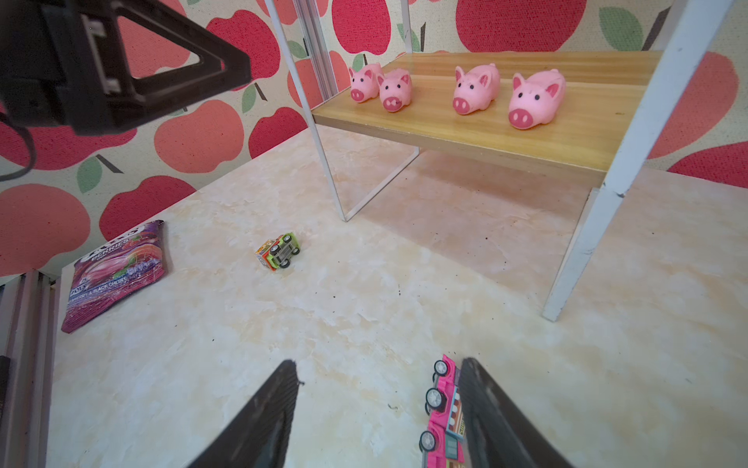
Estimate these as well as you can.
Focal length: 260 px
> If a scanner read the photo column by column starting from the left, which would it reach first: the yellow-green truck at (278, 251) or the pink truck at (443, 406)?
the yellow-green truck
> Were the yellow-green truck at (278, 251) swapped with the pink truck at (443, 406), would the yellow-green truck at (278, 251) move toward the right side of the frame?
yes
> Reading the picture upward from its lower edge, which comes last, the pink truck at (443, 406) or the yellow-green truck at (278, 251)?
the yellow-green truck
